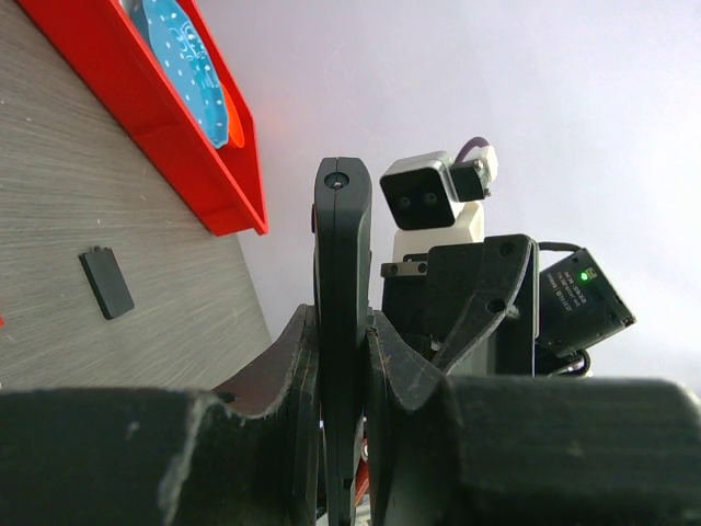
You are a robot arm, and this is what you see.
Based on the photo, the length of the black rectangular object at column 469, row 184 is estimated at 1 inch.
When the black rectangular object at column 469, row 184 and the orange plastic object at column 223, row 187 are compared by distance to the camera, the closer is the black rectangular object.
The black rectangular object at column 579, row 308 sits 10 inches from the camera.
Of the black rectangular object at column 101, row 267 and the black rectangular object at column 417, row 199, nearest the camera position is the black rectangular object at column 417, row 199.
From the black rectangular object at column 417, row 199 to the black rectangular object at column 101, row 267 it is 10 inches.
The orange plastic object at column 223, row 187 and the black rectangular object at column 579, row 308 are 17 inches apart.
